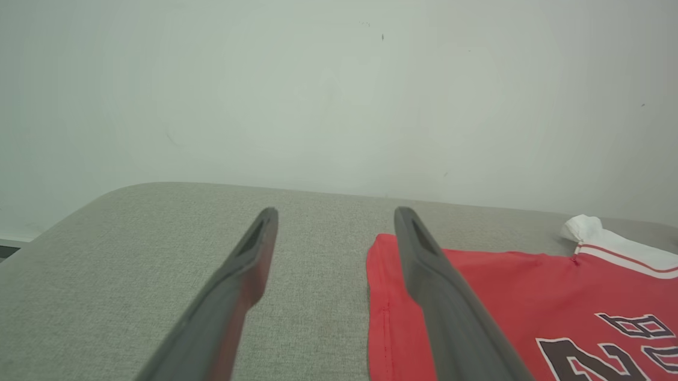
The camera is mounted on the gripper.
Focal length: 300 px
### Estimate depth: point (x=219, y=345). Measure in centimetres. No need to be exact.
Point (x=219, y=345) has a depth from the camera of 6 centimetres.

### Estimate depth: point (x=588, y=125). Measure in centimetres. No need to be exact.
Point (x=588, y=125) has a depth from the camera of 59 centimetres.

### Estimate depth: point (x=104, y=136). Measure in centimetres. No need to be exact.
Point (x=104, y=136) has a depth from the camera of 56 centimetres.

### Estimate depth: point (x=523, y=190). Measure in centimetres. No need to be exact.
Point (x=523, y=190) has a depth from the camera of 65 centimetres.

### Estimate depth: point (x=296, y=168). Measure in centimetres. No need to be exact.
Point (x=296, y=168) has a depth from the camera of 60 centimetres.

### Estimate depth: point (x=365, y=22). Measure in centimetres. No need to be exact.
Point (x=365, y=22) has a depth from the camera of 49 centimetres.

